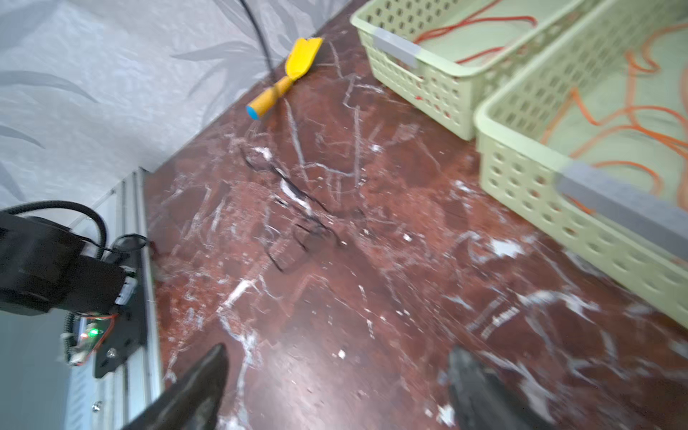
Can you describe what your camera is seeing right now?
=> I see a reddish-brown marbled surface with two pale plastic baskets holding orange-red cords, a small yellow tool with an orange handle, and some black robotic hardware at the left.
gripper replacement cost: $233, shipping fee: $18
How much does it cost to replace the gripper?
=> $233
From this vantage point, how far off is the point @ (294, 223)? Reply in plain English.
=> The distance between the lens and the point @ (294, 223) is 29.8 cm.
What's the distance from my viewpoint to point (57, 119)? Reply in plain English.
=> Measured from the camera, point (57, 119) is 44.8 cm away.
At what distance from the camera does the yellow scoop @ (294, 71) appear? Reply in plain English.
=> The camera sees the yellow scoop @ (294, 71) at a depth of 46.8 cm.
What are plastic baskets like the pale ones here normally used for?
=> Storing and organizing small items
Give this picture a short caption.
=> Baskets and a yellow tool on a marbled tabletop
What's the depth to point (614, 388)? Reply in plain English.
=> The z-distance from the camera to point (614, 388) is 14.2 cm.
